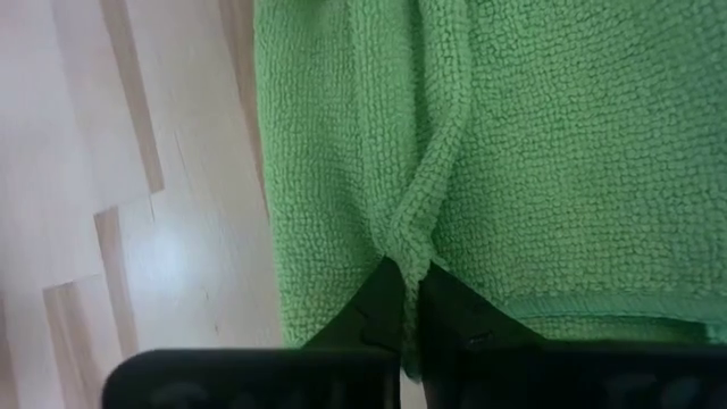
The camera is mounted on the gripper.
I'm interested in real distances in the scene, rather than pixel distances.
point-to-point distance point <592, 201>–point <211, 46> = 13.5 centimetres
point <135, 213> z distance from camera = 14.8 centimetres
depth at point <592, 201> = 9.7 centimetres
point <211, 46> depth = 13.4 centimetres
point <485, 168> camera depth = 10.6 centimetres
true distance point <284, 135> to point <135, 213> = 7.8 centimetres
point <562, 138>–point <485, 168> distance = 2.2 centimetres
